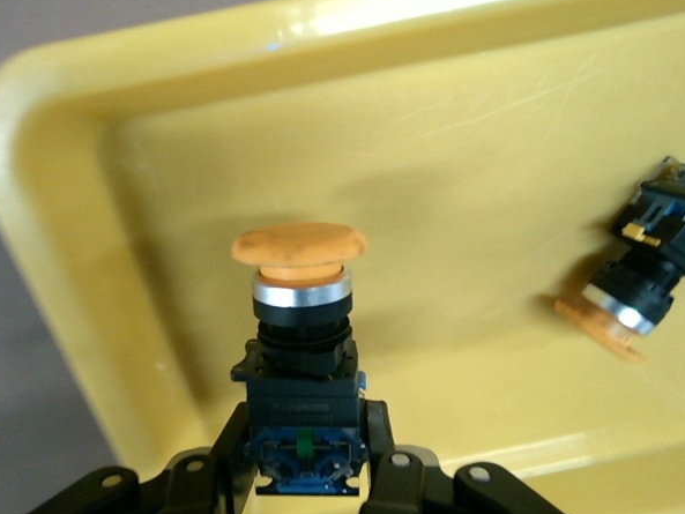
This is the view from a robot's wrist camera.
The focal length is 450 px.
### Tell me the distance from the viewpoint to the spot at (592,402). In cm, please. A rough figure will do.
22 centimeters

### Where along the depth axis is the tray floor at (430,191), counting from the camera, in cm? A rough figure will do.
17 centimeters

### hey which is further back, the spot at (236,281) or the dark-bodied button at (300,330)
The spot at (236,281)

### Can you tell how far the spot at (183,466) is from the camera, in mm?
115 millimeters

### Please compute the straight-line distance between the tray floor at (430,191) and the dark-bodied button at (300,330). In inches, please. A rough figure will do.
3 inches

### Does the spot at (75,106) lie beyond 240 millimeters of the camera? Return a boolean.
False

